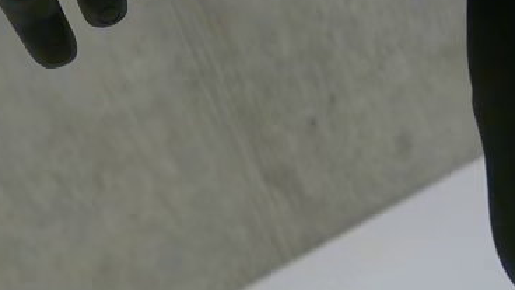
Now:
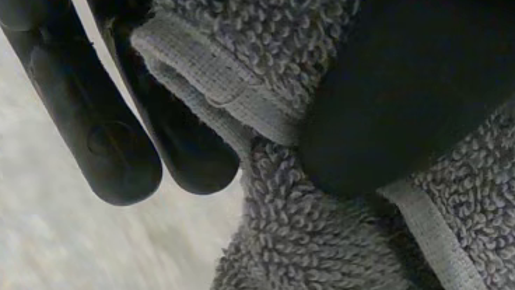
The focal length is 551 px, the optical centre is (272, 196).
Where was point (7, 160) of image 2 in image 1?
[139, 107]
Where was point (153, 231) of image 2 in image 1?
[266, 169]
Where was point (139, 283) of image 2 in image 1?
[255, 217]
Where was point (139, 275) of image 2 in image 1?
[255, 209]
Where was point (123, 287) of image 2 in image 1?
[242, 221]
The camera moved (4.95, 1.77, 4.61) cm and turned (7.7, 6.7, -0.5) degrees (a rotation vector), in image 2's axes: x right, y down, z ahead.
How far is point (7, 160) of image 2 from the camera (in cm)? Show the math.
Same point in image 1: (139, 107)
Lens distortion: small
Corrected for the turn = (139, 107) rotated by (-7.7, -6.7, 0.5) degrees = (71, 179)
Parallax in x = 71 − 7 = 64 px
Pixels from centre = 71 − 272 = -201 px
Depth = (focal length × move right − pixels from centre × move ahead) / parallax = (551 × 4.95 − (-201) × 4.61) / 64 = (2727.45 − (-926.61)) / 64 = 3654.06 / 64 = 57.1 cm
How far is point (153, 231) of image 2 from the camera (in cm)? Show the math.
Same point in image 1: (266, 169)
Lens distortion: small
Corrected for the turn = (266, 169) rotated by (-7.7, -6.7, 0.5) degrees = (201, 243)
Parallax in x = 201 − 153 = 48 px
Pixels from centre = 201 − 272 = -71 px
Depth = (focal length × move right − pixels from centre × move ahead) / parallax = (551 × 4.95 − (-71) × 4.61) / 48 = (2727.45 − (-327.31)) / 48 = 3054.76 / 48 = 63.6 cm
